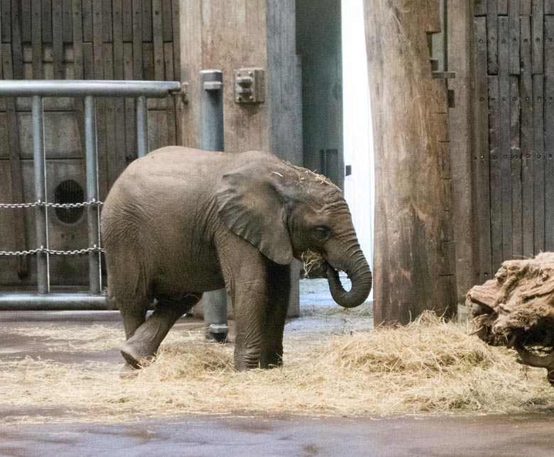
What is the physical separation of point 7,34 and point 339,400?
13.8 meters

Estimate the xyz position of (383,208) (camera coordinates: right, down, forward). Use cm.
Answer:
(74, -14, 1523)

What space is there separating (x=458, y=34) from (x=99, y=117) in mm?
5324

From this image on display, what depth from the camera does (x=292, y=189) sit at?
13.8 meters

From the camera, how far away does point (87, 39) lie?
2461cm

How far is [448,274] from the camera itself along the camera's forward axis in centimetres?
1523

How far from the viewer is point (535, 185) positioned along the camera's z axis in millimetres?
22031

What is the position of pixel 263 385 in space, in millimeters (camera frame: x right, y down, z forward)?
(-77, 917, 12758)

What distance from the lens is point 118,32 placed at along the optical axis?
24.5m

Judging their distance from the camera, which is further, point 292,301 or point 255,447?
point 292,301

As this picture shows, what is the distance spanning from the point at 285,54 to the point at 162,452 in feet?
34.5

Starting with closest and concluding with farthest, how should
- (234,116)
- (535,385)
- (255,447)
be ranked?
(255,447), (535,385), (234,116)

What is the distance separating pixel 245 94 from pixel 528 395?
7.51m

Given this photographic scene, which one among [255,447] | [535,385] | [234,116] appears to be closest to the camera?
[255,447]

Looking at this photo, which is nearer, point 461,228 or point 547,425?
point 547,425

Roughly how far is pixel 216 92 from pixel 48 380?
4.03 meters

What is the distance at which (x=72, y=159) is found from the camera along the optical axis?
977 inches

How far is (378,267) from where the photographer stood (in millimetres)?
15289

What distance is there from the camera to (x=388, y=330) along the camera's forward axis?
14156mm

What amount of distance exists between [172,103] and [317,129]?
351cm

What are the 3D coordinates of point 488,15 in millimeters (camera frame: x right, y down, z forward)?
(2109, -2131, 21844)

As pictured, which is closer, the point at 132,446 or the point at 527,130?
the point at 132,446

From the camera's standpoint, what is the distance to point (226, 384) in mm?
12789
